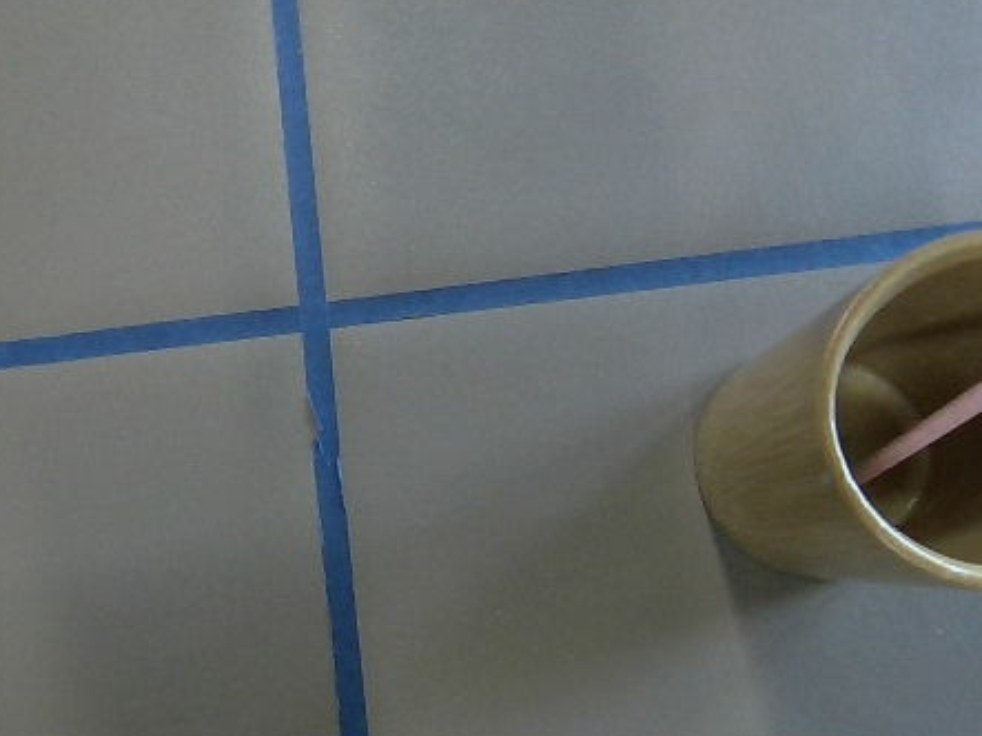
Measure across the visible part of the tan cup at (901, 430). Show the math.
Real span ≈ 7.4 cm
Opposite edges: (901, 260), (901, 579)
Span in the image = 579 - 260 = 319 px
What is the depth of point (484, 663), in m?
0.36
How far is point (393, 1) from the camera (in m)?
0.38
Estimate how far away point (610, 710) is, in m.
0.36
